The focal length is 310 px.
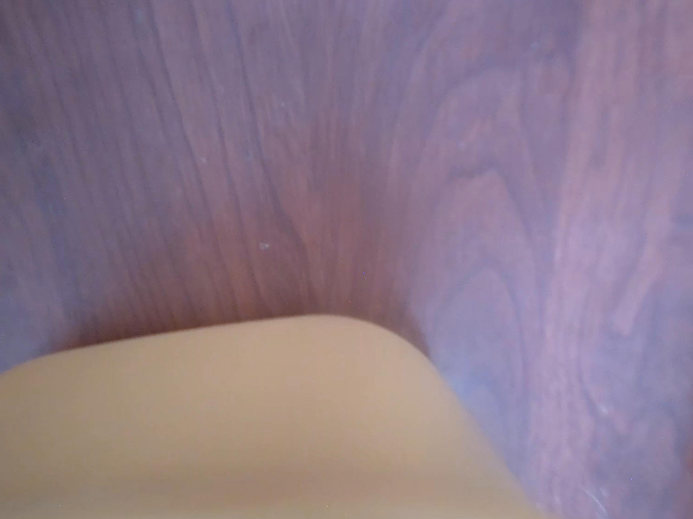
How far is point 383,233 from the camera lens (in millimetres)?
87

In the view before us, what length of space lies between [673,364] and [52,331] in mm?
195

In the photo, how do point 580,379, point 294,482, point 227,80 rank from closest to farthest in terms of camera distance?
1. point 294,482
2. point 227,80
3. point 580,379

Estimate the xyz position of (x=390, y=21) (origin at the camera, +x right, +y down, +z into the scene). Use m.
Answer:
(0.010, -0.053, 0.074)

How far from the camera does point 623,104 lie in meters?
0.081

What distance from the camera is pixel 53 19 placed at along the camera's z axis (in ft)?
0.231

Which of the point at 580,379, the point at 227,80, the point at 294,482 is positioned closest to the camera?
the point at 294,482

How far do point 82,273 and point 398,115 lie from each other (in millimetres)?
96

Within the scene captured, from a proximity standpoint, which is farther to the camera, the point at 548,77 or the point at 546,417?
the point at 546,417

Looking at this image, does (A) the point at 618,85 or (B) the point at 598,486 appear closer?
(A) the point at 618,85

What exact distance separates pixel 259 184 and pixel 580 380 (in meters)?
0.116

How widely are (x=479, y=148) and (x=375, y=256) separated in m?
0.038

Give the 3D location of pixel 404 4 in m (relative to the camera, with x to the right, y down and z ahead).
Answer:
(0.014, -0.056, 0.073)

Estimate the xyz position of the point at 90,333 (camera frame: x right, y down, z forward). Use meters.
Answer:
(-0.077, 0.021, 0.091)

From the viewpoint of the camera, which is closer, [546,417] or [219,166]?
[219,166]

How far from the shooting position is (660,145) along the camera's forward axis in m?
0.084

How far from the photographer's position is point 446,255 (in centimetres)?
9.0

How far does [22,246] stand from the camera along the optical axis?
3.30 inches

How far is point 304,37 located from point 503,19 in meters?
0.047

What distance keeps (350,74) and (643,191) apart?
8.6 centimetres

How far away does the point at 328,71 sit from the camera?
0.076 meters

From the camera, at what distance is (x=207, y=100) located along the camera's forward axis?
7.6cm

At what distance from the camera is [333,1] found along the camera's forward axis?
72 mm
